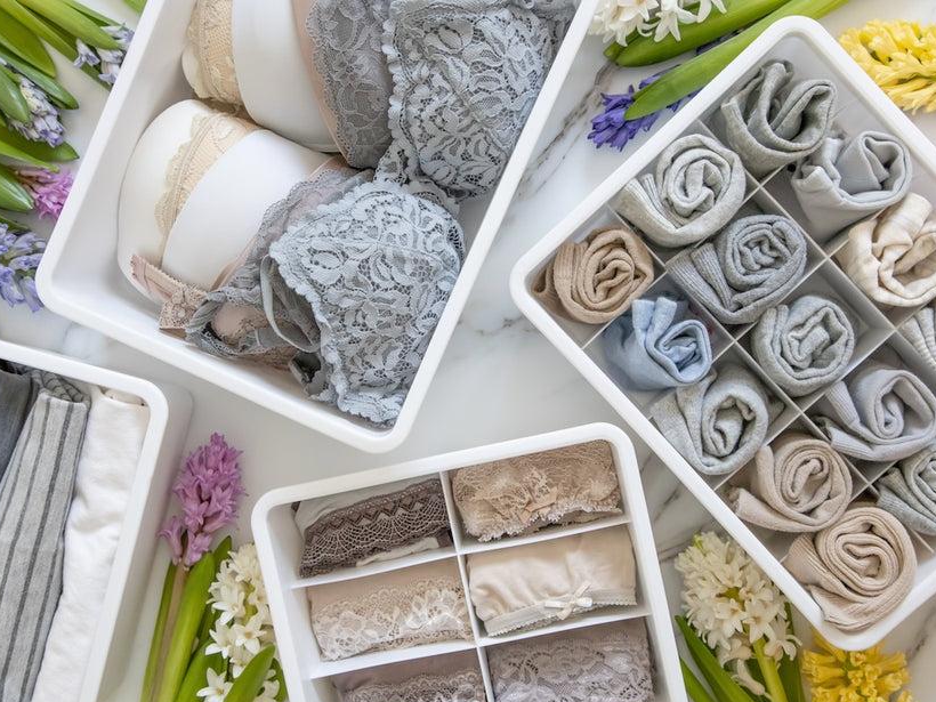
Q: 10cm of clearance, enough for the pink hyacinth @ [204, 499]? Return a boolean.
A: true
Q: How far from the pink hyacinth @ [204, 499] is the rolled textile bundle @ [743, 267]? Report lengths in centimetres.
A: 42.1cm
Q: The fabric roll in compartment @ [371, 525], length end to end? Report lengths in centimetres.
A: 10.4cm
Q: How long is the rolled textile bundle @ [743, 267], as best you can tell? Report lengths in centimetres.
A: 8.6cm
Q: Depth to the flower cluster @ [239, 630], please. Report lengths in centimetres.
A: 80.9cm
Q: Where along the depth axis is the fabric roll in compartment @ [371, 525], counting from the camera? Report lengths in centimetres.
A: 78.8cm
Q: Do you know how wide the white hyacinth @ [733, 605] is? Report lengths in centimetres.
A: 6.6cm
